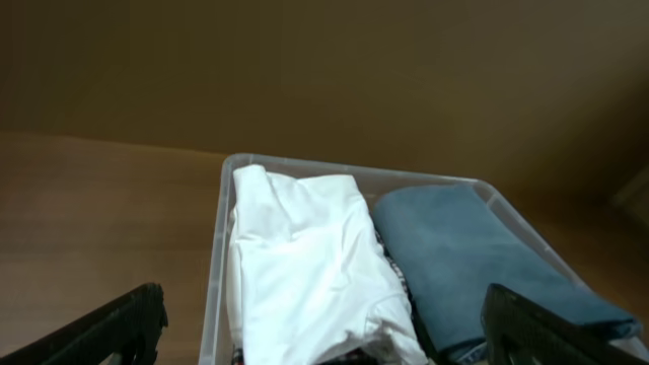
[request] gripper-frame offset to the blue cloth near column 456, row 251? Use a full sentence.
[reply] The TCP reaches the blue cloth near column 456, row 251 after a tool-frame translation of 5.7 inches to the right, 6.1 inches down and 8.7 inches forward.
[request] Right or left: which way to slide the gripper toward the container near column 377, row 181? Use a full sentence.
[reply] In this image, the container near column 377, row 181 sits on the gripper's right.
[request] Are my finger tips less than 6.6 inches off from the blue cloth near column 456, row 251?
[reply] no
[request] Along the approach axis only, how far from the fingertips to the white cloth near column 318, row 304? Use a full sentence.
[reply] The along-axis distance from the fingertips to the white cloth near column 318, row 304 works out to 4.8 inches.
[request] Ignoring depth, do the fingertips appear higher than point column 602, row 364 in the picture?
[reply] Yes.
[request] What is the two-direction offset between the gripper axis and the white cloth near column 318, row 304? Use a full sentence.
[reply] Centering the claw on the white cloth near column 318, row 304 means moving it 0.2 inches to the left and 5.1 inches down.
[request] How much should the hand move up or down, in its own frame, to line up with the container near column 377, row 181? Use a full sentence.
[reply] The up/down move of the end effector in its own frame that lines it up with the container near column 377, row 181 is 4.8 inches down.
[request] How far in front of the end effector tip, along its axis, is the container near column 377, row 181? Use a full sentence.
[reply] The approach-axis offset between the TCP and the container near column 377, row 181 is 12.9 inches.
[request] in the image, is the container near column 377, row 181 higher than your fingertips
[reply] Yes.
